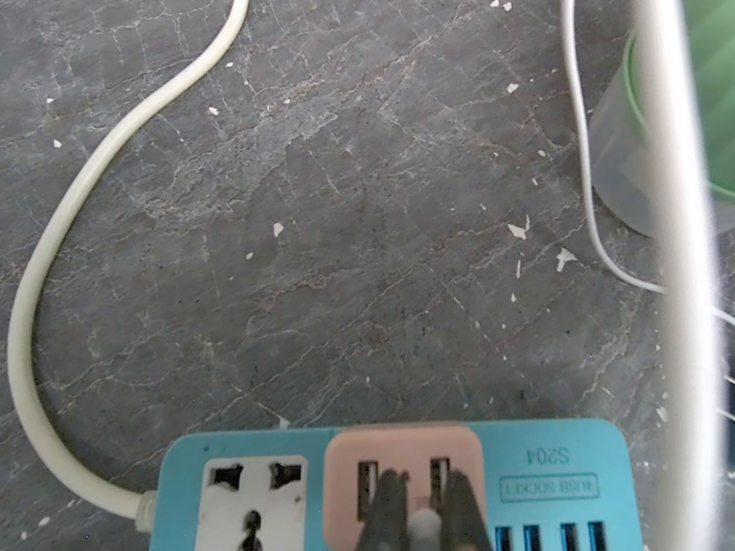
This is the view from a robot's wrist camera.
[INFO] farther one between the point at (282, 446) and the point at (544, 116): The point at (544, 116).
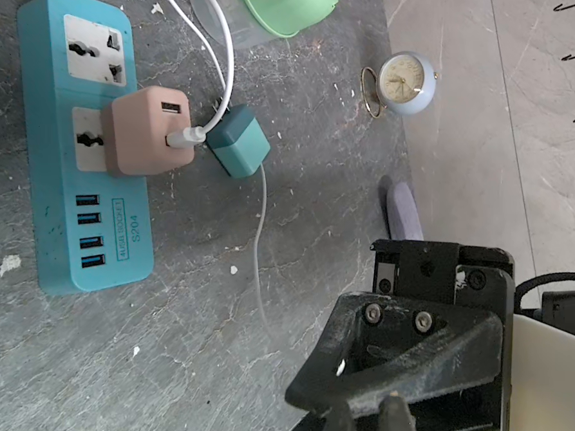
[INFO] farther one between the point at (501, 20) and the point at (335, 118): The point at (501, 20).
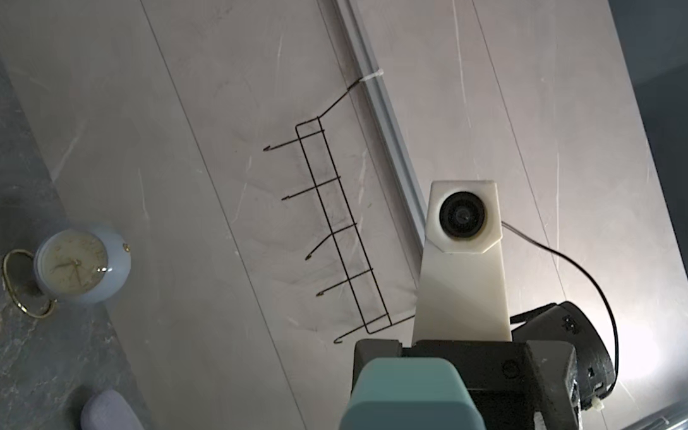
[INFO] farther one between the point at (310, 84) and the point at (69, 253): The point at (310, 84).
